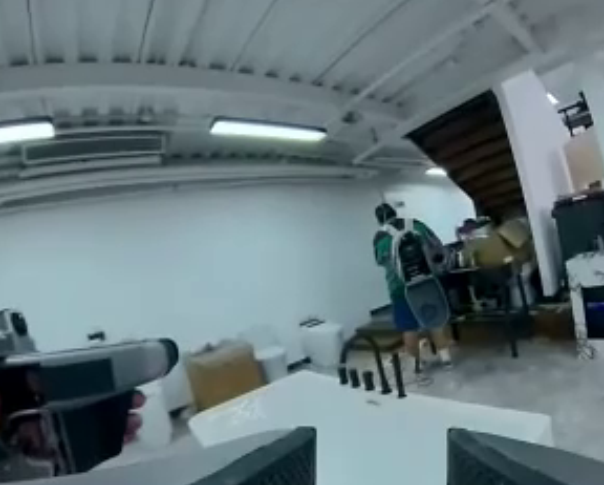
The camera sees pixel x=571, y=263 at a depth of 5.9 feet.
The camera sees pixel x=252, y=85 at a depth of 8.6 feet.
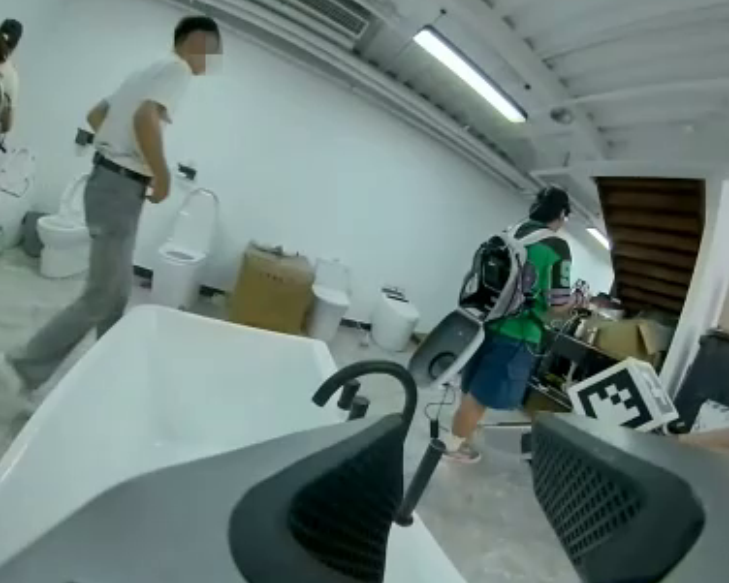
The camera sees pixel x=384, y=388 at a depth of 7.5 feet.
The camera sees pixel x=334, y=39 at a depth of 7.2 feet.
